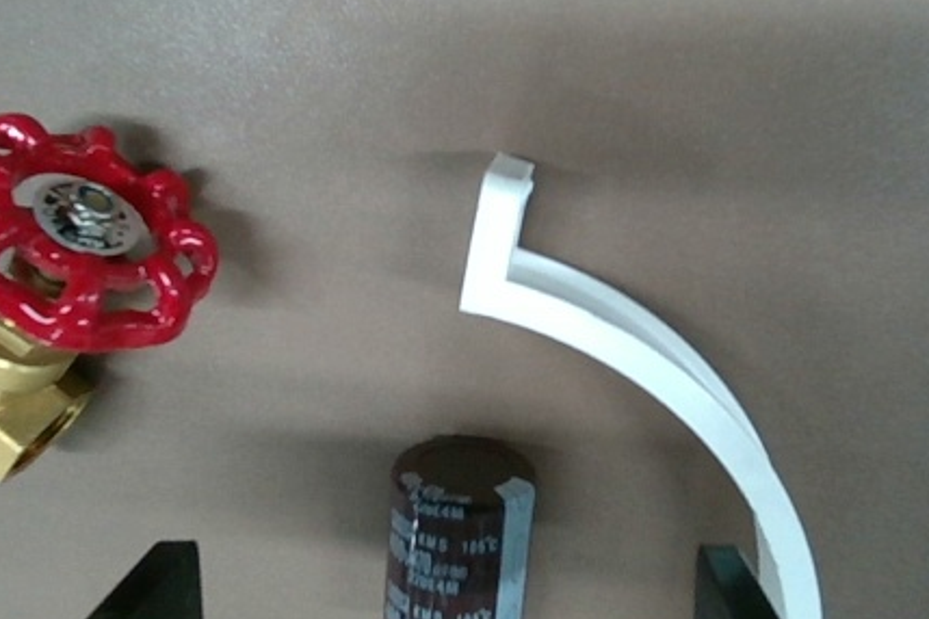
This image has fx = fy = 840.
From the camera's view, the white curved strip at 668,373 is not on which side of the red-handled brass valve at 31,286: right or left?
left
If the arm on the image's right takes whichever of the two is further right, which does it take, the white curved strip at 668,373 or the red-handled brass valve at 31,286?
the white curved strip
